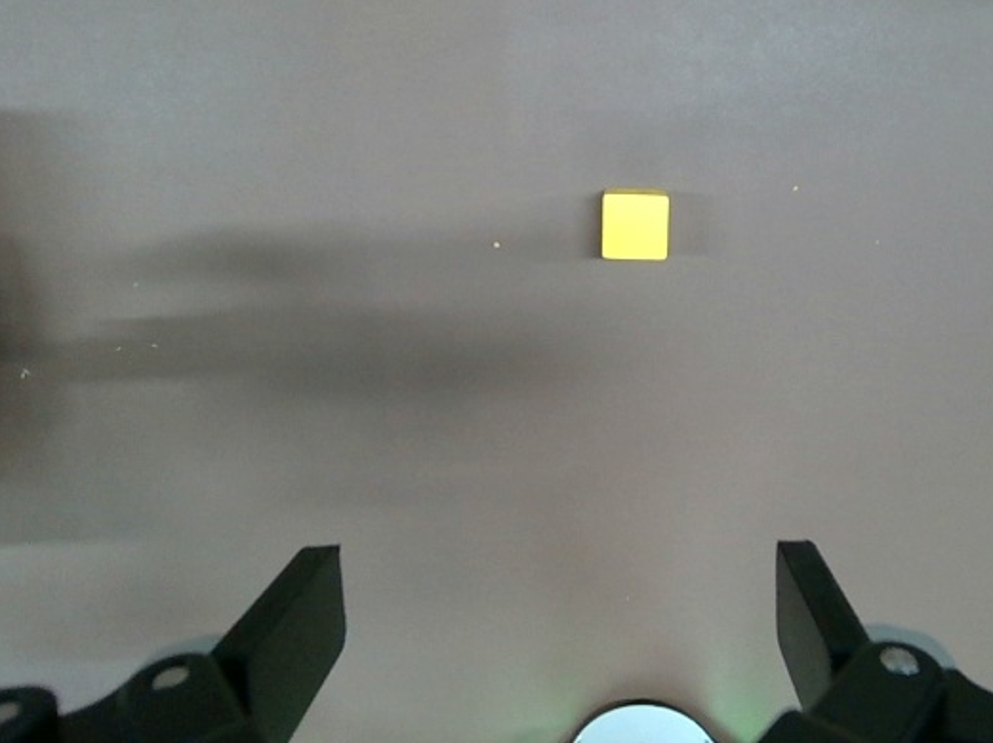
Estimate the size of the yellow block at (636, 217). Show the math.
Physical size ≈ 5.2 cm
Edge pixels: (636, 191), (636, 260)
Size in the image = 260 − 191 = 69 px
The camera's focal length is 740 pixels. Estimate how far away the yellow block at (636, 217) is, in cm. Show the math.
Depth = focal length × physical size / size in the image = 740 × 5.2 / 69 = 55.8 cm
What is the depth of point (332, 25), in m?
0.577
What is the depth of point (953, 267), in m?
0.609
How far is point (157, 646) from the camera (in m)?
0.713
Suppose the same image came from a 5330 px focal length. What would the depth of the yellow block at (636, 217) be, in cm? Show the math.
Depth = focal length × physical size / size in the image = 5330 × 5.2 / 69 = 401.7 cm
